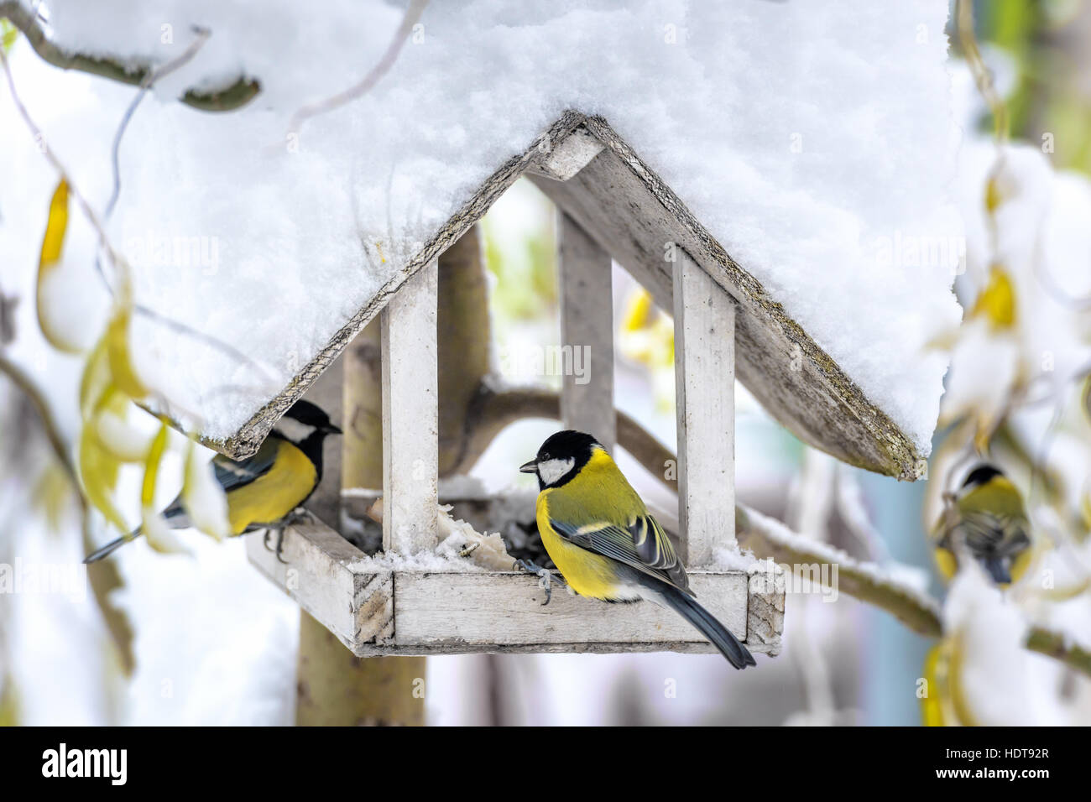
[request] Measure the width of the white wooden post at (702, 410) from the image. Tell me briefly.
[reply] The white wooden post at (702, 410): about 2.5cm.
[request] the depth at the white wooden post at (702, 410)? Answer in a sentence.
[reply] It's roughly 69.9cm from the lens.
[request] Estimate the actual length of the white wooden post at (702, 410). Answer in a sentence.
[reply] It's about 14.2cm long.
